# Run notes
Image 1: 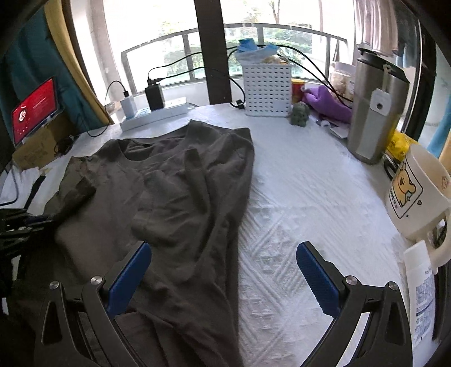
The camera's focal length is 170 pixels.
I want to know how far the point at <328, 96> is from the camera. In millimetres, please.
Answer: 248
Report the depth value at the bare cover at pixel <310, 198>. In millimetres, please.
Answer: 182
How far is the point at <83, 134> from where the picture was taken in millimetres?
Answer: 461
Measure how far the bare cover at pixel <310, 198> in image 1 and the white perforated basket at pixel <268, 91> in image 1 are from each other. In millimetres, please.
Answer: 230
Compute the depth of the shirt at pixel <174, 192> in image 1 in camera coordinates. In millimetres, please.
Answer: 203
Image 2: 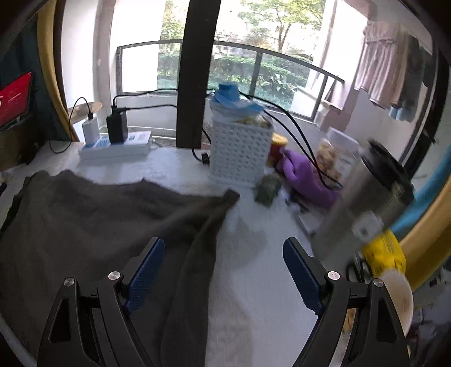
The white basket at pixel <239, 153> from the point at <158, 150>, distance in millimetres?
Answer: 208
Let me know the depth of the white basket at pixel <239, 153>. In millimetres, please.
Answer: 270
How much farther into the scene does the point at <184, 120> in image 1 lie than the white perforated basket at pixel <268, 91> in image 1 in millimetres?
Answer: 83
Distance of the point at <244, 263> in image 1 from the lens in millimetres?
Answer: 147
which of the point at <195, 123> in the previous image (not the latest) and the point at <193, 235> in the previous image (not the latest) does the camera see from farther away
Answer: point at <195, 123> in the previous image (not the latest)
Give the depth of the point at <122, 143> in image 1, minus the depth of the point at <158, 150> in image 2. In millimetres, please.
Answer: -77
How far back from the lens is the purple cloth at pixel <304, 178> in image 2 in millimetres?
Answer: 259
